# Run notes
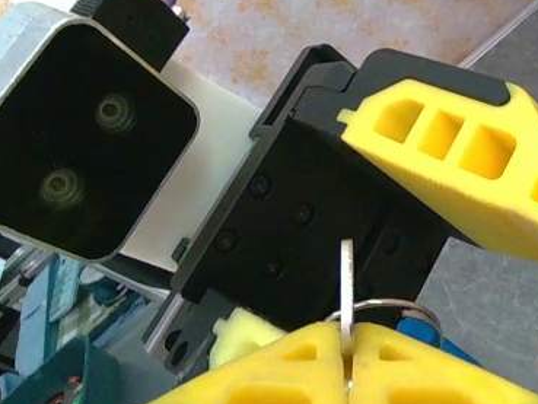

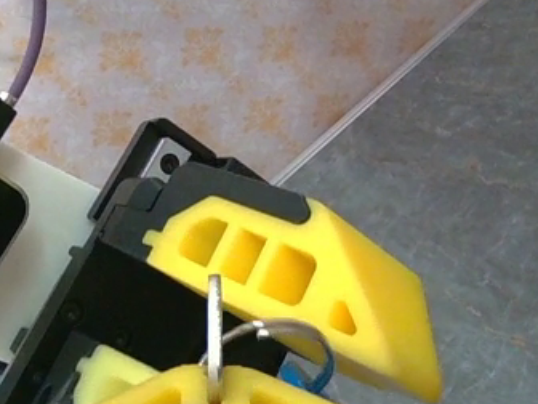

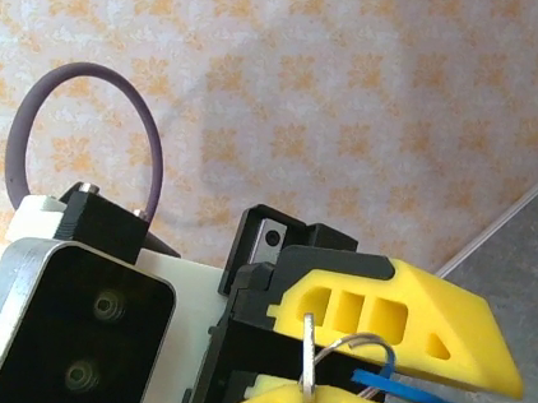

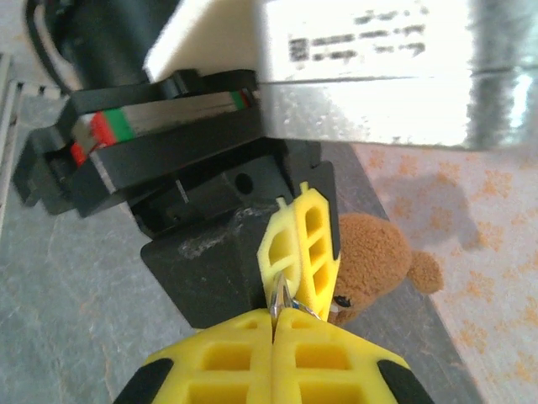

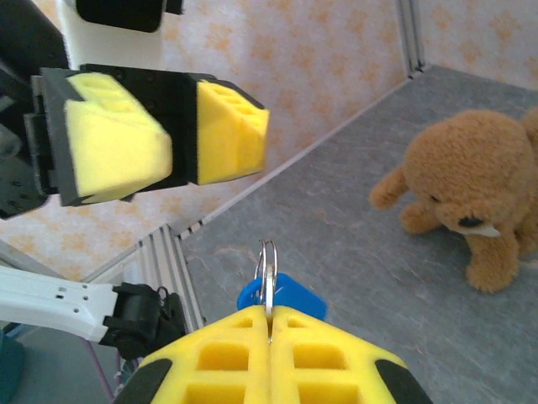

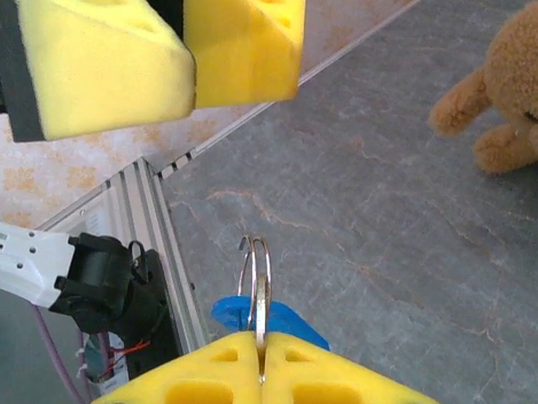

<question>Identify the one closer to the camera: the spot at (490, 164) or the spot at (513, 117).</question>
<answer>The spot at (513, 117)</answer>
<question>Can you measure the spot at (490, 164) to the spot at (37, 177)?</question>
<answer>About 66.6 centimetres</answer>
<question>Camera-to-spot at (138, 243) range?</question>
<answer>About 59.6 centimetres</answer>
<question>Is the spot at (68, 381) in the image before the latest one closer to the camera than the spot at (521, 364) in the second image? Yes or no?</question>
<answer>No</answer>
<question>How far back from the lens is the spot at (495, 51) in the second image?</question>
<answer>About 65.9 centimetres</answer>
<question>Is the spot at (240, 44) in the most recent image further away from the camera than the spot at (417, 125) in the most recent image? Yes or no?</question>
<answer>No</answer>
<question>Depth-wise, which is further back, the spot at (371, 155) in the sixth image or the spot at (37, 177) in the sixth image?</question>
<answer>The spot at (37, 177) in the sixth image</answer>
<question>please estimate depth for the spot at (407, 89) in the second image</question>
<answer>About 70.7 centimetres</answer>
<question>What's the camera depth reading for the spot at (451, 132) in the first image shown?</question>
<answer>About 12.0 centimetres</answer>
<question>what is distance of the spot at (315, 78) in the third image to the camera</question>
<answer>About 67.2 centimetres</answer>
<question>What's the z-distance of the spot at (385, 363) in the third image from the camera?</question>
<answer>About 11.7 centimetres</answer>
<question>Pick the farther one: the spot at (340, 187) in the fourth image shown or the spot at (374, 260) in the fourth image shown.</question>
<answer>The spot at (340, 187) in the fourth image shown</answer>
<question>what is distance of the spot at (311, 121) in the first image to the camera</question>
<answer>About 14.3 centimetres</answer>
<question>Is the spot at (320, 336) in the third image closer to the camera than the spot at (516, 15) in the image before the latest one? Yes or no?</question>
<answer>Yes</answer>
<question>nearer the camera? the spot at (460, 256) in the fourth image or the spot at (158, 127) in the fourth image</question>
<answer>The spot at (158, 127) in the fourth image</answer>
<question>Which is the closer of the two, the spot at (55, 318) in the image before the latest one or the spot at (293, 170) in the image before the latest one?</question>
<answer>The spot at (55, 318) in the image before the latest one</answer>
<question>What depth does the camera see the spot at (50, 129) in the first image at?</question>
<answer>About 11.5 centimetres</answer>
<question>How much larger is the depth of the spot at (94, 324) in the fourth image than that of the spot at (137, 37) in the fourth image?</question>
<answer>About 29.3 centimetres</answer>
